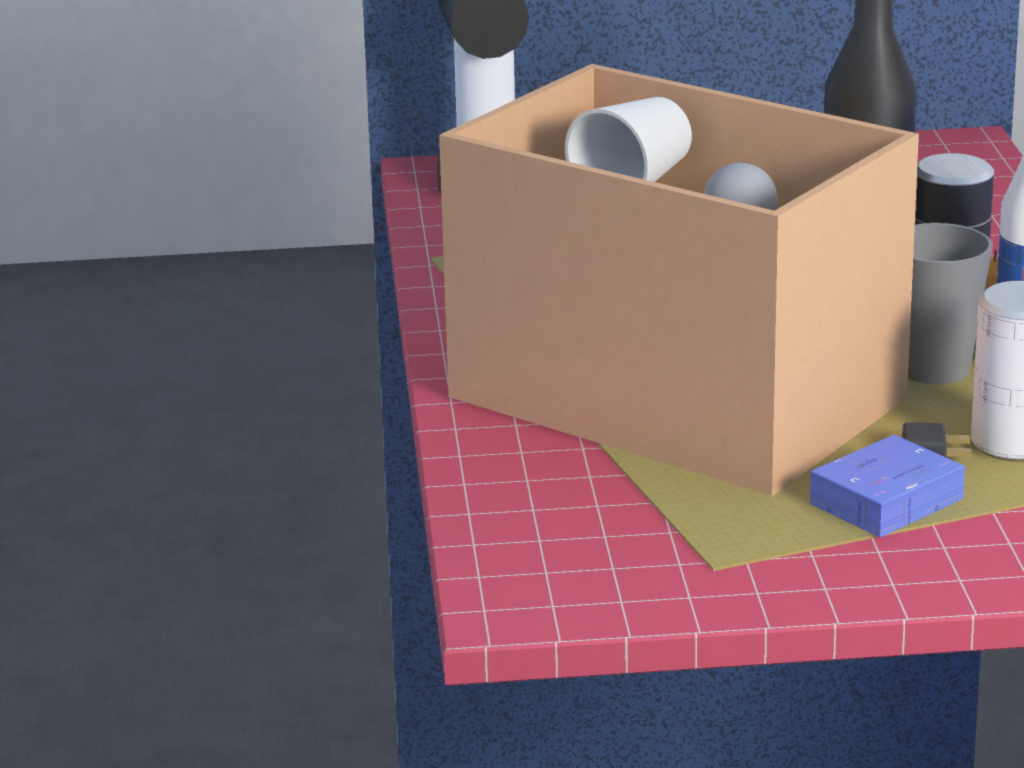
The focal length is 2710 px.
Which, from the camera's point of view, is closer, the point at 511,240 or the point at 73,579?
the point at 511,240

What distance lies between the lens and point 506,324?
2.080m

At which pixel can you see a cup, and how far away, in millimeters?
(630, 138), 2149 millimeters

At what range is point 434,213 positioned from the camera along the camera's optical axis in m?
2.509

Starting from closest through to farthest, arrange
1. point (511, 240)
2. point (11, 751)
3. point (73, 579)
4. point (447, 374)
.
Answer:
1. point (511, 240)
2. point (447, 374)
3. point (11, 751)
4. point (73, 579)

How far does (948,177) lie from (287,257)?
2.403 meters

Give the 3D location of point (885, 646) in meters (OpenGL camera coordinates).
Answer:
(0.252, -0.177, -1.826)

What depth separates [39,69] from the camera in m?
4.372

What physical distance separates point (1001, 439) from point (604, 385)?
298mm

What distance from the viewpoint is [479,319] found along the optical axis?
2.095m

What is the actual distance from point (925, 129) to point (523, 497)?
864mm

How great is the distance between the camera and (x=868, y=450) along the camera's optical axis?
198.3 cm

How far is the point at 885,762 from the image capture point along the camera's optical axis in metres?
2.997

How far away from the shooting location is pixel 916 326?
6.975 feet

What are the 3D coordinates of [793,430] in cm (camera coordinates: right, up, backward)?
(20.6, -3.4, -198.4)

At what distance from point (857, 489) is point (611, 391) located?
21.6 cm

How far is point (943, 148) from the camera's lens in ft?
8.640

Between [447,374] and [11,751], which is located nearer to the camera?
[447,374]
